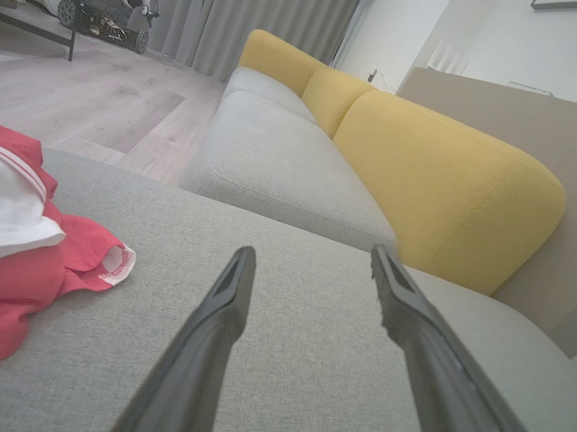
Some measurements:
<question>Is the separation between the spot at (354,97) and the camera under 90 cm? Yes or no?</question>
<answer>No.</answer>
<question>How far is the spot at (428,117) from where the picture was taken?</question>
<answer>99.5 cm.</answer>
<question>I need to know which is nearer the camera, the spot at (11,250) or the spot at (134,281).</question>
<answer>The spot at (11,250).</answer>
<question>Give me the range from the camera to the spot at (347,75).</question>
<answer>199.4 cm.</answer>
